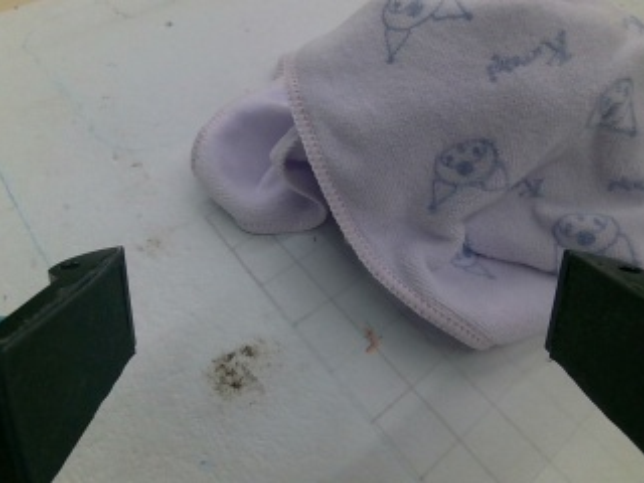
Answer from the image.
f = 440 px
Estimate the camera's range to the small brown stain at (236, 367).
Roughly 16.8 cm from the viewpoint.
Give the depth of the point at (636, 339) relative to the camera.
Close to 7.8 cm.
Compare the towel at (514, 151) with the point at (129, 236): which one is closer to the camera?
The closer one is the towel at (514, 151).
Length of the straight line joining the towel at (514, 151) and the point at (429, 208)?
Best guess: 3.3 cm.
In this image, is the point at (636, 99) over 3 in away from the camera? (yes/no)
yes
